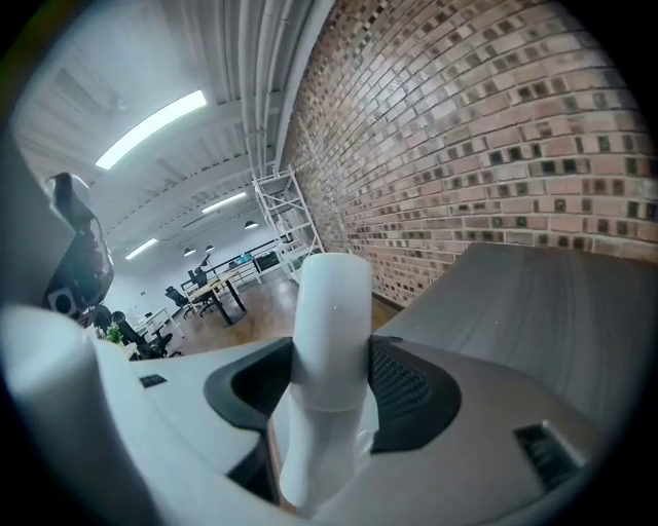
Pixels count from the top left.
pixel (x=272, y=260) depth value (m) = 4.22
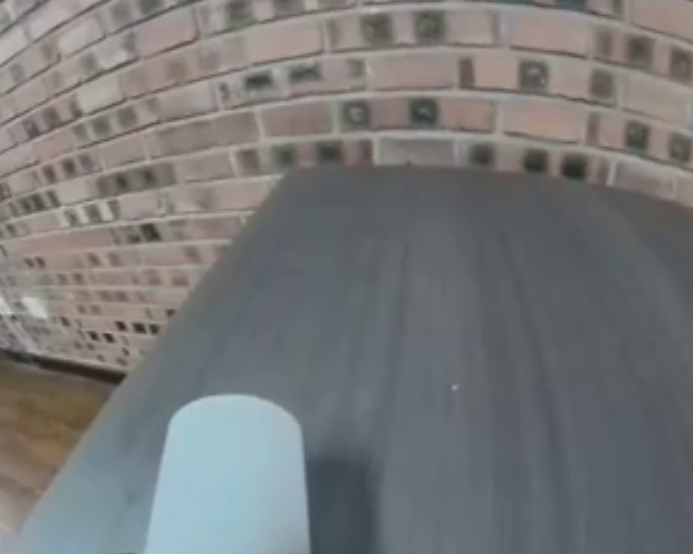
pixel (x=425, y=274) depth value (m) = 0.29
